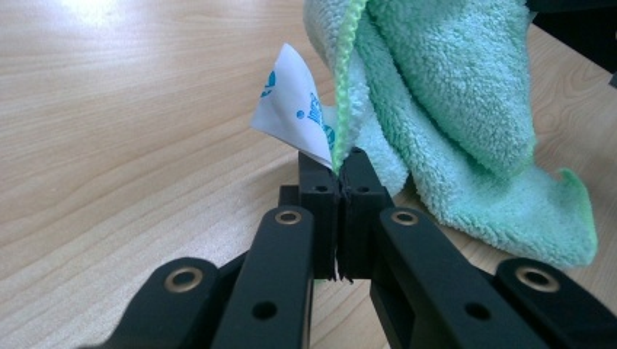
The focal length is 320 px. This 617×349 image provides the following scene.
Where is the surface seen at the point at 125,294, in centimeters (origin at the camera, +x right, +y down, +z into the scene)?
(-7.0, 4.7, 12.1)

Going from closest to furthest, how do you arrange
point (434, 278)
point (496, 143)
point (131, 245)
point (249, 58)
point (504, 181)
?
1. point (434, 278)
2. point (131, 245)
3. point (496, 143)
4. point (504, 181)
5. point (249, 58)

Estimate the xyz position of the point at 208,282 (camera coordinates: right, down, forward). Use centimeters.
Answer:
(-1.8, 2.1, 5.9)

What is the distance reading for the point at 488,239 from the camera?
17.2 cm

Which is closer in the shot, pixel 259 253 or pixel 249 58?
pixel 259 253

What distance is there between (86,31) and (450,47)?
21.5 centimetres

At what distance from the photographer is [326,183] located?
89 millimetres

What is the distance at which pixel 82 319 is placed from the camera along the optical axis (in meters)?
0.113

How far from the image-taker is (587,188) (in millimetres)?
232

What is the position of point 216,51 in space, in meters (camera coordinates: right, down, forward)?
(-0.063, -0.085, 0.218)

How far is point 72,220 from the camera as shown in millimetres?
132

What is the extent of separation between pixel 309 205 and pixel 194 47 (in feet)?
0.588

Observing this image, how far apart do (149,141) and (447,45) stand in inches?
6.00

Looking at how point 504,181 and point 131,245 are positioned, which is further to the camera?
point 504,181

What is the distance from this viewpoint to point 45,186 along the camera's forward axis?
0.137 meters

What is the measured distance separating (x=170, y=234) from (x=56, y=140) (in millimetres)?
76

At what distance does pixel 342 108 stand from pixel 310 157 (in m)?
0.019

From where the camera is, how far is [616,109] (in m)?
0.324

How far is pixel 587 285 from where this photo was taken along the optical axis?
0.180m

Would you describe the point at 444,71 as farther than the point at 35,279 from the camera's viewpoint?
Yes

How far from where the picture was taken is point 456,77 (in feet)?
0.472

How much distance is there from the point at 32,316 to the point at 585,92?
0.469 meters

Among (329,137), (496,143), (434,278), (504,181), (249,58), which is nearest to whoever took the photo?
(434,278)
